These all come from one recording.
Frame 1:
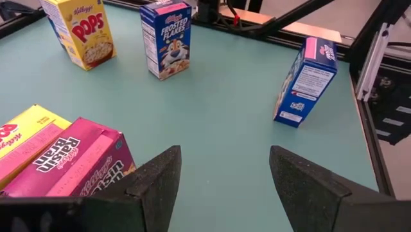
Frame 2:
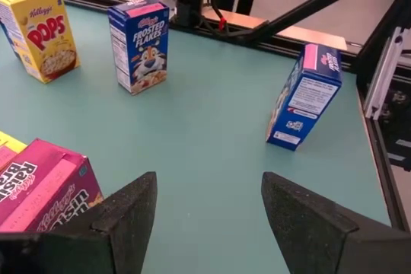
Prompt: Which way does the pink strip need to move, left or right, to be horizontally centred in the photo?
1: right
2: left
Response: 1

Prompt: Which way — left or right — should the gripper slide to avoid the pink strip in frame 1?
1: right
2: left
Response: 1

